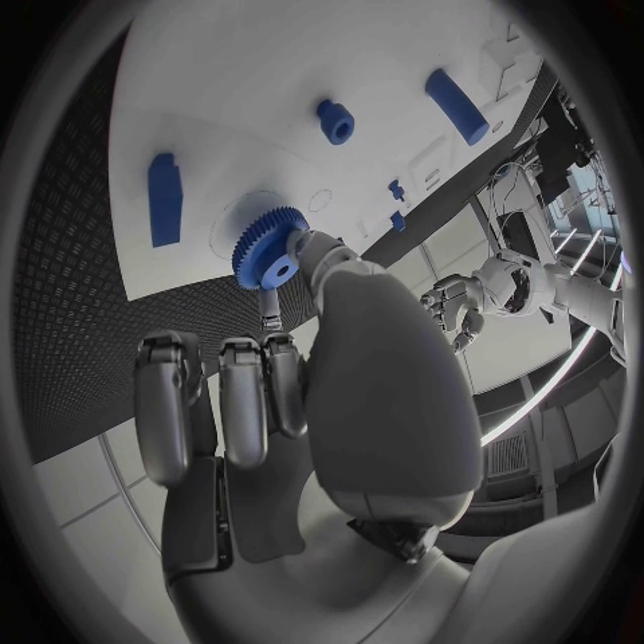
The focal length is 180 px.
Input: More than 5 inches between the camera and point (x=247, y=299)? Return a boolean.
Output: True
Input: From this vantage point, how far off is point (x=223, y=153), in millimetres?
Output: Roughly 67 millimetres
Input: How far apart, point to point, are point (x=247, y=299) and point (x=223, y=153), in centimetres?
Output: Roughly 20.4 centimetres
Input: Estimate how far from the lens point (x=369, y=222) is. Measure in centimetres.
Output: Roughly 25.1 centimetres
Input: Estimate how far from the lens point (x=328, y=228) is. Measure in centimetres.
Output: Roughly 20.0 centimetres
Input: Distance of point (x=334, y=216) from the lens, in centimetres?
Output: Roughly 18.4 centimetres
